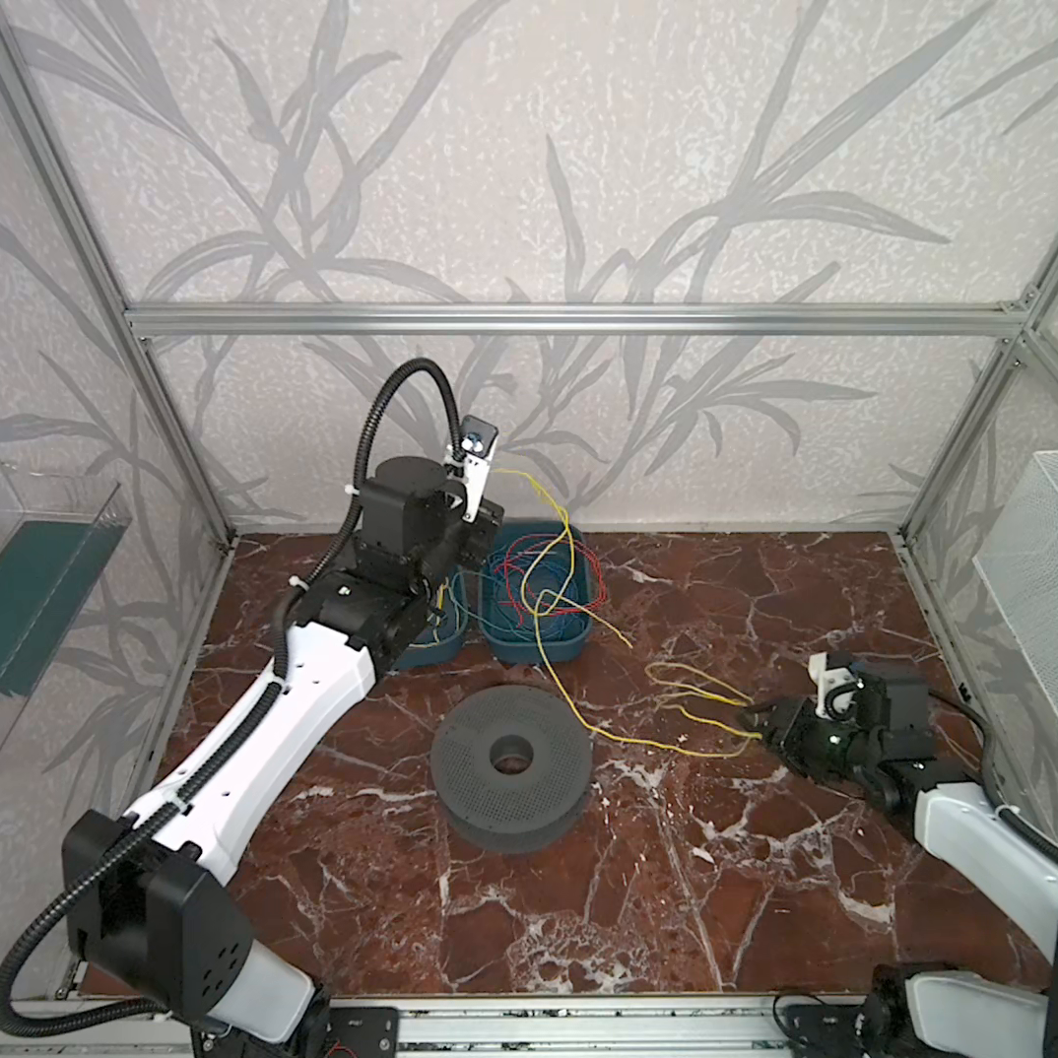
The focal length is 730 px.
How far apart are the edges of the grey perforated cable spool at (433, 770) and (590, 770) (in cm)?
19.1
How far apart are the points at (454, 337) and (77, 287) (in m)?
0.469
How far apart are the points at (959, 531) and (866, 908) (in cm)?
64.1
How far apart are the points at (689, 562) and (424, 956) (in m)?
0.711
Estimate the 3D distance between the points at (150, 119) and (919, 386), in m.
1.058
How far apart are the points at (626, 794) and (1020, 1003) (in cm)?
47.4
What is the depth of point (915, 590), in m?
1.183
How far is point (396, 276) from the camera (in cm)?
94.5
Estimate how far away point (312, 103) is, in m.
0.796
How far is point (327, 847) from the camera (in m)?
0.893
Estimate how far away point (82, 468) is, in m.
0.914
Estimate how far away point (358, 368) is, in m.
1.042
